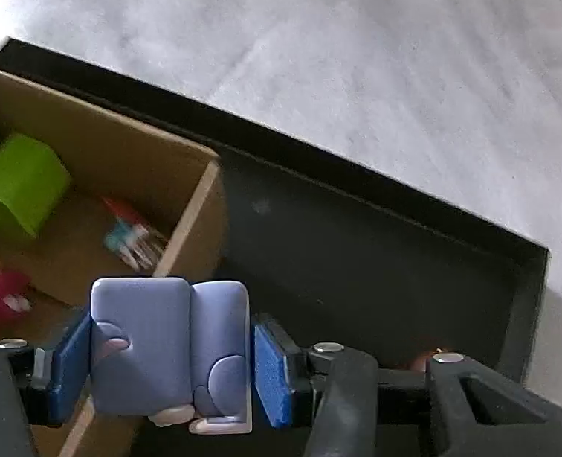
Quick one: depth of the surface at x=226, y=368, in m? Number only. 0.125
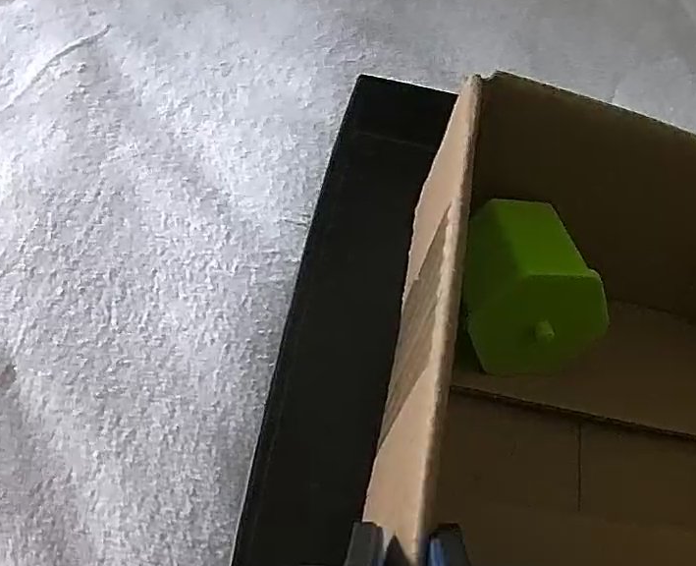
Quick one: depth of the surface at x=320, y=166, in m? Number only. 0.359
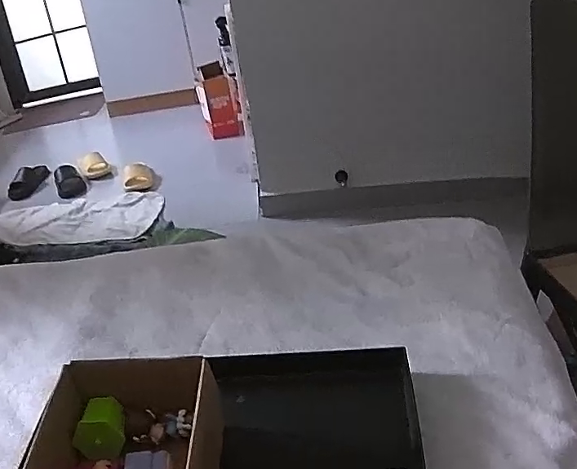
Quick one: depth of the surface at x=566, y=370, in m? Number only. 0.664
